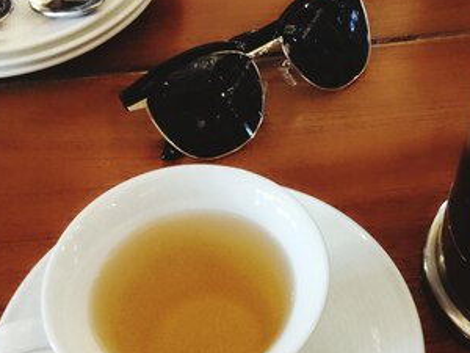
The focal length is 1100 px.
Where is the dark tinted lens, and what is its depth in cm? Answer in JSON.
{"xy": [209, 105], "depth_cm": 53.4}
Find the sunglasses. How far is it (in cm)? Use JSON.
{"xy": [232, 77], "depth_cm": 54.5}
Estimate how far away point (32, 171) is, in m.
0.522
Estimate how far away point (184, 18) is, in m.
0.590
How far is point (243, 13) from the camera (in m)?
0.592
